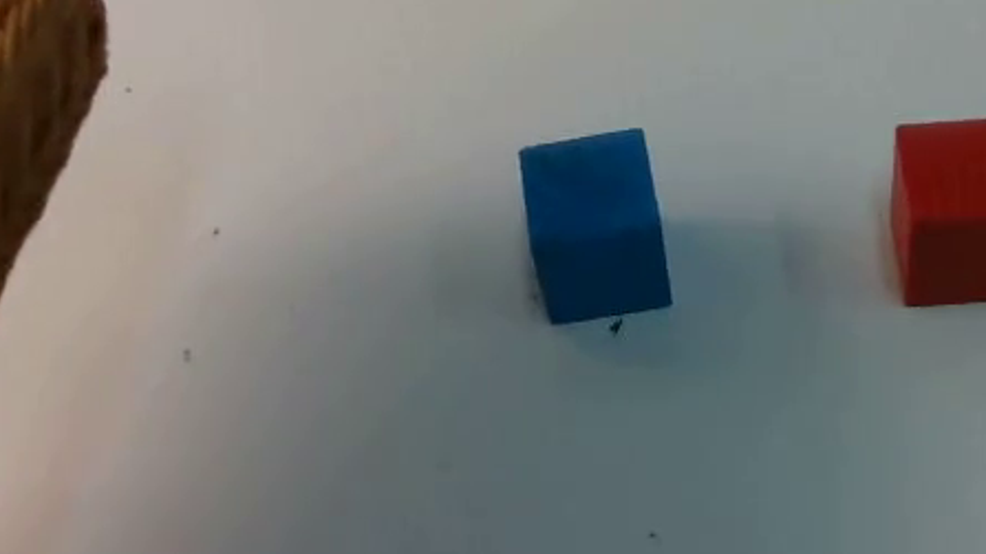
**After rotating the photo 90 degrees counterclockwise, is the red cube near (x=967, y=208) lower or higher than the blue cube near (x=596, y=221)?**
Higher.

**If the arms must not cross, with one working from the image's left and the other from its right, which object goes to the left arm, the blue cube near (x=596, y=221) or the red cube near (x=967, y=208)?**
The blue cube.

